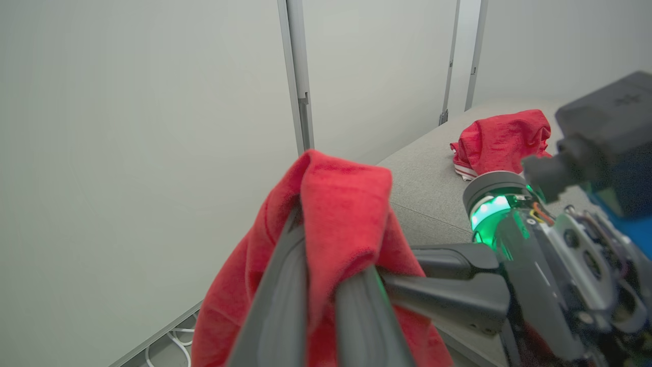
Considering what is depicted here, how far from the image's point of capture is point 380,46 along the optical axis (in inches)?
34.21

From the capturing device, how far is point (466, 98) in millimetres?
1421

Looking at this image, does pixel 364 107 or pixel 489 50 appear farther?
pixel 489 50

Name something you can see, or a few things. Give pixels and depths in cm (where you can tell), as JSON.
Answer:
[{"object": "seat", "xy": [427, 178], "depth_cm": 49.8}, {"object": "red garment", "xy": [341, 204]}]

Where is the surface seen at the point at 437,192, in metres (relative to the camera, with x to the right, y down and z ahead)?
(0.205, 0.029, 0.457)

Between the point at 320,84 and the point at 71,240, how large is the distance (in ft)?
2.124

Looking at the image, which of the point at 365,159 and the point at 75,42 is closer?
the point at 75,42

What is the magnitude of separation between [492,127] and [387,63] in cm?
60.6

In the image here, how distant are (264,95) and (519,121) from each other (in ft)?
1.695

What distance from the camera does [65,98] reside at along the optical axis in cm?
35.0

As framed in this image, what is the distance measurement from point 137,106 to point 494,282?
53.5 cm

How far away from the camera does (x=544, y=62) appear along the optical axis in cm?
107.6

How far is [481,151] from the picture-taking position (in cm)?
43.6

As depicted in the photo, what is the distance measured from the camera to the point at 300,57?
2.130 ft

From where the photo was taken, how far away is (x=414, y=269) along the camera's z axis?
10.9 cm

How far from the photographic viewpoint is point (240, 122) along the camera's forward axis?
569 mm

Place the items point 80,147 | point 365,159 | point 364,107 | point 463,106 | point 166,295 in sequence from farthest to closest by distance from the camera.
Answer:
point 463,106
point 365,159
point 364,107
point 166,295
point 80,147

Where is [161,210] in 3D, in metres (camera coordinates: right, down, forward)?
(-0.329, 0.066, 0.491)
